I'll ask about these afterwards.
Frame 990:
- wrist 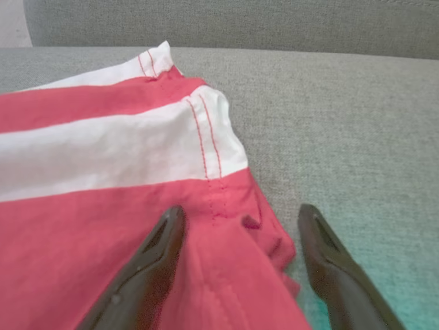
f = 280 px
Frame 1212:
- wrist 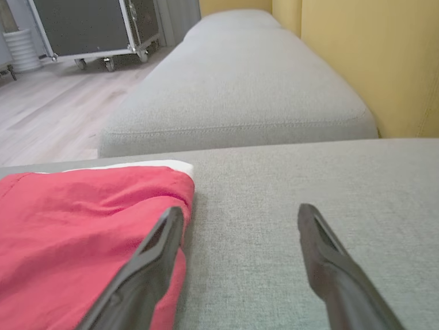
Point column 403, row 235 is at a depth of 8.3 in.
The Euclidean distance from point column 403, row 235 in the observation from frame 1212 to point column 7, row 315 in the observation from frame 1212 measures 10.5 in.
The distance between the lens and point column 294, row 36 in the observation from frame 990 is 12.0 in.
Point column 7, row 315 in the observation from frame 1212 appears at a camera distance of 5.8 in.
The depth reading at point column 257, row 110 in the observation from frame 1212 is 21.7 in.
